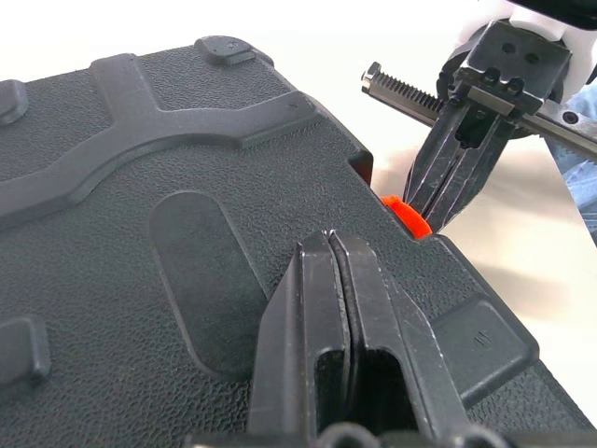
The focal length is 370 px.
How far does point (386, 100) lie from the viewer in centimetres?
19.1

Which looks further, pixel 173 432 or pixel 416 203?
pixel 416 203

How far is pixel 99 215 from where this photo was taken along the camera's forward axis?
10.7 cm

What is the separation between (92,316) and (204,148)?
63mm

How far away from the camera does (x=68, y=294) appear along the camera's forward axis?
92mm

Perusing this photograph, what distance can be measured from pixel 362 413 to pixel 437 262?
0.178 ft

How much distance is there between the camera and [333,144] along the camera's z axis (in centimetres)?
13.0

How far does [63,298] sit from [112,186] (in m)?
0.038

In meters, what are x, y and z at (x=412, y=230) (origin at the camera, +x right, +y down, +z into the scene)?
(0.041, 0.002, 0.133)

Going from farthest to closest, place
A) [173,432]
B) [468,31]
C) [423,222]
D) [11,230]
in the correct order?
[468,31] > [423,222] > [11,230] > [173,432]

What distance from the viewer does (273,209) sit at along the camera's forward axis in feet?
0.367

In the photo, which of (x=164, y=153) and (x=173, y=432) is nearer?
(x=173, y=432)

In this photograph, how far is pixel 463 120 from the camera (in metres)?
0.156

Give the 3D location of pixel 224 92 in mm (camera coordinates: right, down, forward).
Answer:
(-29, -52, 144)

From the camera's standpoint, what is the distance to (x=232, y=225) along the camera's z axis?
0.353 feet

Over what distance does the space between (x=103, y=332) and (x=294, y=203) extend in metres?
0.062

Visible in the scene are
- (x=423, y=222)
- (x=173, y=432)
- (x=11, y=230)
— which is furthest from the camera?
(x=423, y=222)

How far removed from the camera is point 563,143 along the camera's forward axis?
0.478ft

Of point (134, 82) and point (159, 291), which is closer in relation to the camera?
point (159, 291)

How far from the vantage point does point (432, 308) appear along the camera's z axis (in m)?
0.093

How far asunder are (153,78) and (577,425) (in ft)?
0.564

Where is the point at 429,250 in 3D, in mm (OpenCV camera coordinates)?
(37, 7, 105)

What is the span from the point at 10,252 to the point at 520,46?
7.58 inches
